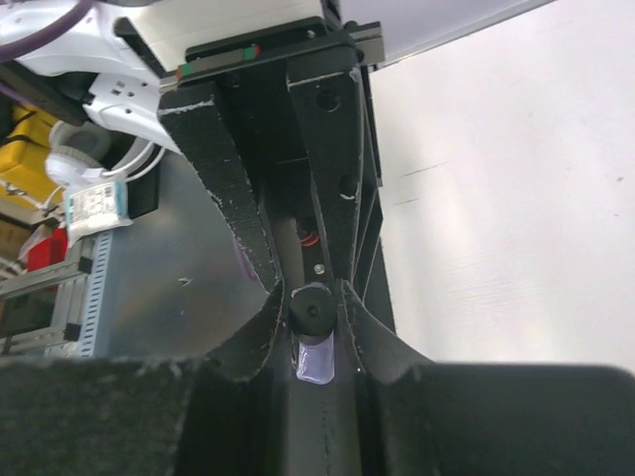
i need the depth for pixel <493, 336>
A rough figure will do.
0.41 meters
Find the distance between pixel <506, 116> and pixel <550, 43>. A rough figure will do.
0.12 meters
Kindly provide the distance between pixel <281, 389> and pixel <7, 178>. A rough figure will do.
2.54 meters
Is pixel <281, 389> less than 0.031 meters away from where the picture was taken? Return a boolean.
False
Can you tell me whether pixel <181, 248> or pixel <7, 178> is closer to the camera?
Pixel <181, 248>
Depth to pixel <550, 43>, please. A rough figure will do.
0.51 meters
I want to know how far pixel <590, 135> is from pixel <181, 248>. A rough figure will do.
0.59 meters
